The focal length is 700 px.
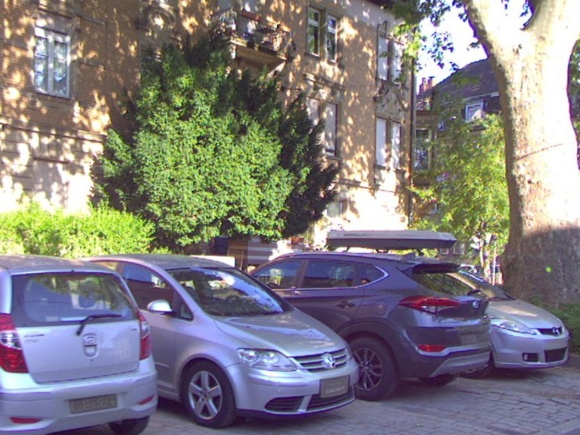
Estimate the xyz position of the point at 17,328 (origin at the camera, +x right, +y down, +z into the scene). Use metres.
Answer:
(-2.00, 0.78, 4.88)

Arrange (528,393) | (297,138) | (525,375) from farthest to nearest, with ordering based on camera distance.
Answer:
(297,138), (525,375), (528,393)

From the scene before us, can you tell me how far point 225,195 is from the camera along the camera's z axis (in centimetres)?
1695

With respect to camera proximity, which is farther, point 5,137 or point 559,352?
point 5,137

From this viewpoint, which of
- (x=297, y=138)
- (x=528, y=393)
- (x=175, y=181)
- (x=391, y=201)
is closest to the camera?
(x=528, y=393)

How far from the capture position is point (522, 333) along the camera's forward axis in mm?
9814

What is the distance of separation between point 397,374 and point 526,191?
681cm

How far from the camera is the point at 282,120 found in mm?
18276

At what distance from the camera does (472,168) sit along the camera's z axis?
100 feet

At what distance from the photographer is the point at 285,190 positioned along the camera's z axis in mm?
18395

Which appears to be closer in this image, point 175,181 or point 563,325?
point 563,325

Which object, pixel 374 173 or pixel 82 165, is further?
pixel 374 173

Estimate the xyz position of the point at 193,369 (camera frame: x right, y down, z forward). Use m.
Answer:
(-0.93, 1.41, 6.60)

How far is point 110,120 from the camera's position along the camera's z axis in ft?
65.1

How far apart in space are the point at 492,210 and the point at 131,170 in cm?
1623

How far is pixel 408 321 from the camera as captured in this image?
7.88 metres

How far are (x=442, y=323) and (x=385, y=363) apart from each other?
728 millimetres

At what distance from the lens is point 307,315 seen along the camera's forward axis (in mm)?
7175

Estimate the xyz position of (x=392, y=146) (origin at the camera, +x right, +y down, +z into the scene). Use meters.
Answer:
(4.23, -2.89, 31.12)

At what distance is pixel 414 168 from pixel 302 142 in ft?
47.0

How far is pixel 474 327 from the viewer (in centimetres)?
826

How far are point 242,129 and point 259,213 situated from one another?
239 centimetres

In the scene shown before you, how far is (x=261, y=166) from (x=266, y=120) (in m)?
1.10
